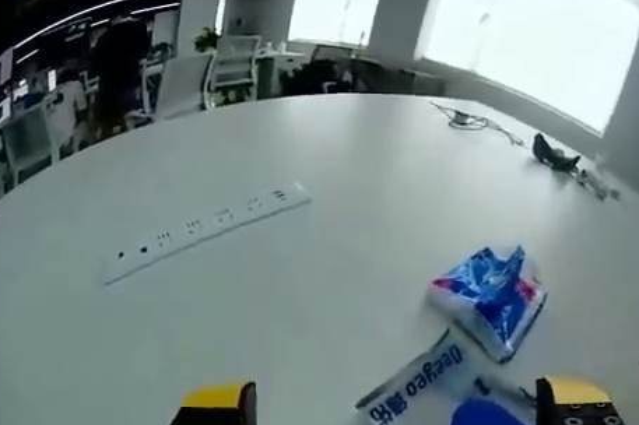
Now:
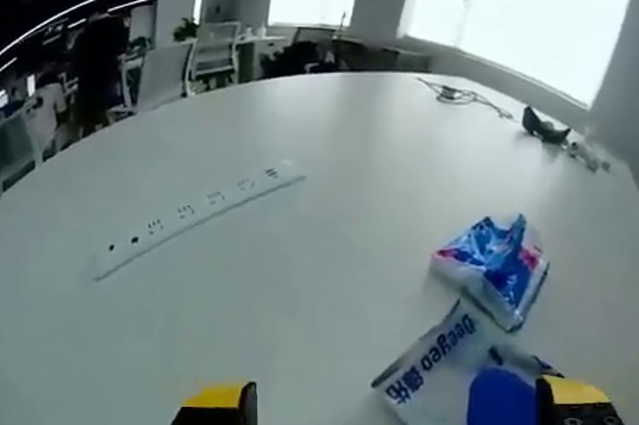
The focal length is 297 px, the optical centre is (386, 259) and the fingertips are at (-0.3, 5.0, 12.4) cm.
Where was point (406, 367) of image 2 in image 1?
[390, 392]
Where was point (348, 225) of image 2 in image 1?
[351, 250]
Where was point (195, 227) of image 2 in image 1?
[202, 242]
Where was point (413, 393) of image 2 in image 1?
[396, 417]
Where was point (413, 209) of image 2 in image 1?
[416, 236]
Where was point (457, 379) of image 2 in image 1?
[442, 405]
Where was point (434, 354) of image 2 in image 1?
[419, 381]
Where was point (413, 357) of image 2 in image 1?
[398, 382]
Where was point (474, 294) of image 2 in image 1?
[466, 324]
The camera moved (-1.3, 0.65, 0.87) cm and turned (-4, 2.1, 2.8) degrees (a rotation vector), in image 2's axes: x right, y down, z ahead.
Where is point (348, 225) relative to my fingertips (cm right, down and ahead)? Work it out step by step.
Same point in image 1: (351, 250)
Lens distortion: small
Corrected for the turn = (351, 250) rotated by (4, -2.1, -2.8) degrees = (339, 231)
Parallax in x = 339 - 348 = -9 px, too small to triangulate
Estimated depth ~ 31.7 cm
Right of the camera = (x - centre x) * depth / focal length = (348 - 386) * 31.7 / 297 = -4.1 cm
Down from the camera = (y - centre y) * depth / focal length = (225 - 259) * 31.7 / 297 = -3.6 cm
Offset = (right, down, depth) - fingertips = (-4.1, -3.6, 31.7) - (-0.3, 5.0, 12.4) = (-3.8, -8.6, 19.3) cm
Would closing now pinch that exact spot? no
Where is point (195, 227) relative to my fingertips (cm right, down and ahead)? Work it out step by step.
Same point in image 1: (202, 242)
Lens distortion: too large to triangulate
Estimated depth ~ 27.2 cm
Right of the camera ~ -20.7 cm
Down from the camera ~ -3.5 cm
Offset = (right, down, depth) - fingertips = (-20.7, -3.5, 27.2) - (-0.3, 5.0, 12.4) = (-20.4, -8.5, 14.8) cm
Would closing now pinch that exact spot? no
